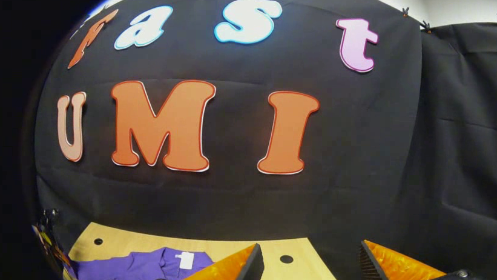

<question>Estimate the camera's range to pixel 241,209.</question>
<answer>Pixel 241,209 sits 25.7 inches from the camera.</answer>
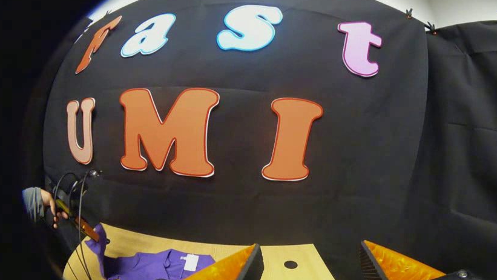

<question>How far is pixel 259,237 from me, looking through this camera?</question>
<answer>The distance between the camera and pixel 259,237 comes out to 27.2 inches.</answer>
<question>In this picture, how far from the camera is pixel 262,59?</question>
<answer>The camera sees pixel 262,59 at a depth of 21.0 inches.</answer>
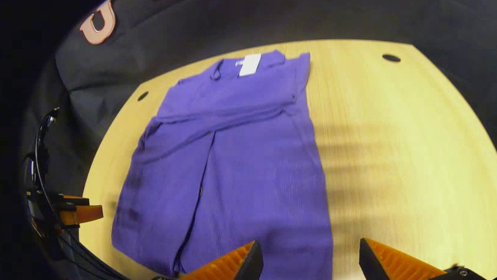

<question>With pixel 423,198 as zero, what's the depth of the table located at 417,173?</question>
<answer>Relative to pixel 423,198, the table located at 417,173 is further back by 1.0 inches.</answer>
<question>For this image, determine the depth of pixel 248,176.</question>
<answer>The depth of pixel 248,176 is 10.2 inches.</answer>
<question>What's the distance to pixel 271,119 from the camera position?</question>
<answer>Along the camera's viewing axis, pixel 271,119 is 12.5 inches out.</answer>
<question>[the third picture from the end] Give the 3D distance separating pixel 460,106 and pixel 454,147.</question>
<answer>The direct distance between pixel 460,106 and pixel 454,147 works out to 7.4 inches.</answer>
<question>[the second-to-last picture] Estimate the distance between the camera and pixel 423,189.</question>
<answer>The estimated depth of pixel 423,189 from the camera is 19.4 inches.</answer>
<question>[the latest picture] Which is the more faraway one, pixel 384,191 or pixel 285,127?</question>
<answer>Between pixel 384,191 and pixel 285,127, the one lying at greater depth is pixel 285,127.</answer>
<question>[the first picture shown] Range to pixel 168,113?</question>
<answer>The range from the camera to pixel 168,113 is 21.0 inches.</answer>
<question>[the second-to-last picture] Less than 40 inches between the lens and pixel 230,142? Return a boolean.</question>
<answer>True</answer>
